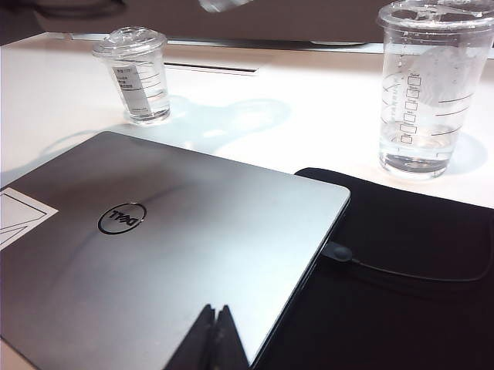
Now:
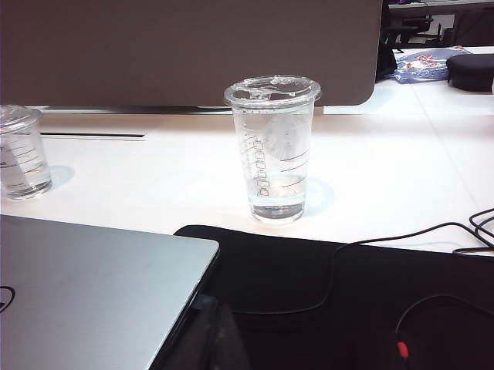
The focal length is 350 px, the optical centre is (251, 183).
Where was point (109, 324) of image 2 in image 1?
[237, 257]
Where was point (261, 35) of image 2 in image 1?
out of view
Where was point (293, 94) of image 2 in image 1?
[479, 14]
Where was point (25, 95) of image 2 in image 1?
[142, 23]
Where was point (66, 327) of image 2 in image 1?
[196, 252]
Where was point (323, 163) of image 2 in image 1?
[469, 114]
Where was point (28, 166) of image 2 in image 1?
[150, 92]
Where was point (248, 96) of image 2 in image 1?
[413, 16]
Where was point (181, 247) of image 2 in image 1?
[307, 189]
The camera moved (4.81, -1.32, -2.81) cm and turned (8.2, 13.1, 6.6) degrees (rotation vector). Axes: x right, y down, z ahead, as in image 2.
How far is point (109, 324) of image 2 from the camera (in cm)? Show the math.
Same point in image 1: (237, 257)
Lens distortion: small
Without the rotation = (237, 257) rotated by (-8.2, -13.1, -6.6) degrees = (165, 321)
Parallax in x = 165 − 109 = 56 px
Pixels from centre = 165 − 251 = -86 px
Depth = (focal length × move right − pixels from centre × move ahead) ÷ parallax = (350 × 4.81 − (-86) × (-2.81)) ÷ 56 = (1683.5 − 241.66) ÷ 56 = 1441.84 ÷ 56 = 25.7 cm
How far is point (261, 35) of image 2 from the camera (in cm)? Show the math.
Same point in image 1: out of view, so can't triangulate
Depth by eye ≈ 65.9 cm
